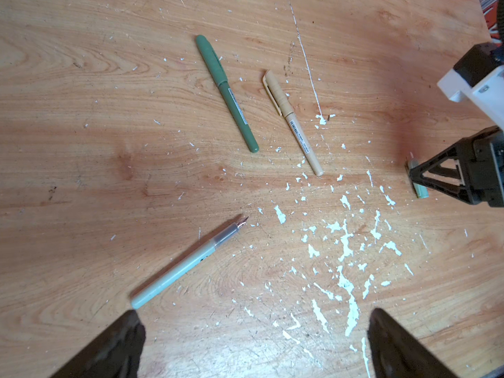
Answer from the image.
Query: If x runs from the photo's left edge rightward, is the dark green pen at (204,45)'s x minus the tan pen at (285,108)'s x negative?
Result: Yes.
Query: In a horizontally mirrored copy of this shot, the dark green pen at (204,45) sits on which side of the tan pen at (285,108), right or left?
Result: Right.
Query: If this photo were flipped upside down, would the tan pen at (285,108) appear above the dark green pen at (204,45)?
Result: Yes.
